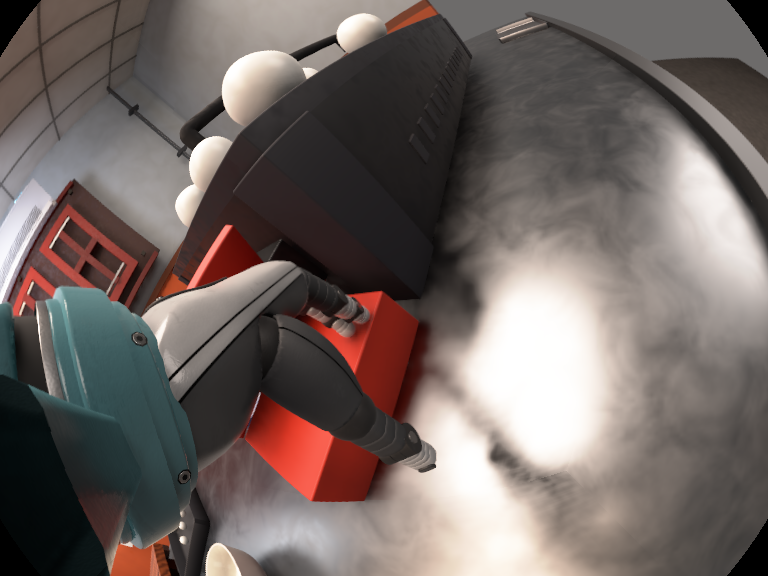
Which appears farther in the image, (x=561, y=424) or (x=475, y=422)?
(x=475, y=422)

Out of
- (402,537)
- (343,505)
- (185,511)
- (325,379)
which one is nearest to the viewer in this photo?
(325,379)

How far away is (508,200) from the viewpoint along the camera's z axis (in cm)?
26.8

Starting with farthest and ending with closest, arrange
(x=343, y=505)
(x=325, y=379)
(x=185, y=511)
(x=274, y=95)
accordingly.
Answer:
(x=185, y=511), (x=274, y=95), (x=343, y=505), (x=325, y=379)

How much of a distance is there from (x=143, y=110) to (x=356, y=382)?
476.4 cm

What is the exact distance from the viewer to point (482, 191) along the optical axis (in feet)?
0.998

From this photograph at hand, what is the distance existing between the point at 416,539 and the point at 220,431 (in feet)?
0.620

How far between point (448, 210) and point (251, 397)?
12.42 inches

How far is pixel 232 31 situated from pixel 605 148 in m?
3.321

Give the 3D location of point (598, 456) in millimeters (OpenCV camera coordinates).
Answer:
(131, 103, 105)

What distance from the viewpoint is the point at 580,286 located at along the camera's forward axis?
0.171 meters

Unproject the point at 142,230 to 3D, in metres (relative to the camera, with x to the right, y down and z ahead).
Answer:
(-3.013, -0.717, 2.363)

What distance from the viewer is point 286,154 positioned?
0.562 ft

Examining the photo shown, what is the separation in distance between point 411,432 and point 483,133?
1.460ft

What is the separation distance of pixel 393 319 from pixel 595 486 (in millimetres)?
204

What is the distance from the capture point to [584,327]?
0.509ft

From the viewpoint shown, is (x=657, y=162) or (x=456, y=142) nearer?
(x=657, y=162)

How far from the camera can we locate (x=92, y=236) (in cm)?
165.2

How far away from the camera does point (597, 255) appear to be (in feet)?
0.562

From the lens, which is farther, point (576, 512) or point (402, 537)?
point (402, 537)

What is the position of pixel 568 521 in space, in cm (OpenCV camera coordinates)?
(11.2, 14.1, 9.1)

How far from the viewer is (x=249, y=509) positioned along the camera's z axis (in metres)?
0.253

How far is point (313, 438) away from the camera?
182 millimetres
